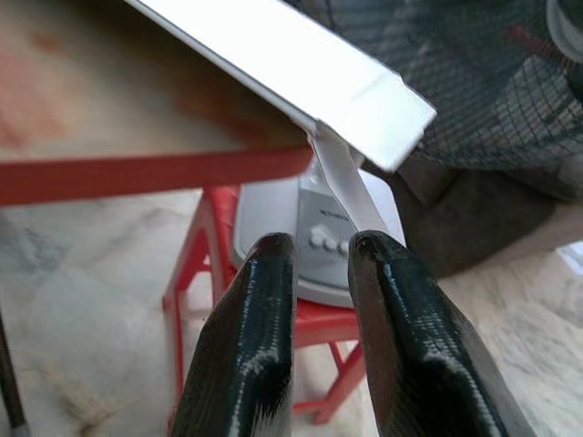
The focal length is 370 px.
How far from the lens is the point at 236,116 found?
0.473 ft

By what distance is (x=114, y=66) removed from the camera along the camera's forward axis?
147 millimetres

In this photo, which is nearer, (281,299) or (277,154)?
(281,299)

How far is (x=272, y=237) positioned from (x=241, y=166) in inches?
2.24

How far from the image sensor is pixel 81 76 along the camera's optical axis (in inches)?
5.52

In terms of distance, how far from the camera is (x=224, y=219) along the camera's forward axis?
1.624 ft

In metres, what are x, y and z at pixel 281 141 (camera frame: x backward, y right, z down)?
(-0.141, -0.005, -0.029)

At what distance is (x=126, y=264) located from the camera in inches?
34.21

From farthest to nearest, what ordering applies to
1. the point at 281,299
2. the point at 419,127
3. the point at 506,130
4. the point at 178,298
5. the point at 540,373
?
the point at 540,373, the point at 178,298, the point at 506,130, the point at 419,127, the point at 281,299

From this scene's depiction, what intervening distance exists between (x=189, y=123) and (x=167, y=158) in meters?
0.018

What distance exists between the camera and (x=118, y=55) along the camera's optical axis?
151 millimetres

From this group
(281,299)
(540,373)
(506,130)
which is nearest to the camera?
(281,299)

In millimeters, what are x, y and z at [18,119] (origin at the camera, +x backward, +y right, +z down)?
(-121, -91, -32)

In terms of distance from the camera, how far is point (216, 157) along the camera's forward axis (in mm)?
134

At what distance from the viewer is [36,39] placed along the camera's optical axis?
0.146 meters

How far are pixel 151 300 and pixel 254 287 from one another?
85.3 centimetres

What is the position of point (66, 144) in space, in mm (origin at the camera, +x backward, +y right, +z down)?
(-120, -74, -24)

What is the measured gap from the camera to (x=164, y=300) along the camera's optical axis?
0.833 m

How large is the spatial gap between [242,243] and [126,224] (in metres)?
0.609

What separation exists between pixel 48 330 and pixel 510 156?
0.871m

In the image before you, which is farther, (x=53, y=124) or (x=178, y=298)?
(x=178, y=298)

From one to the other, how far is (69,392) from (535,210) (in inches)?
41.10
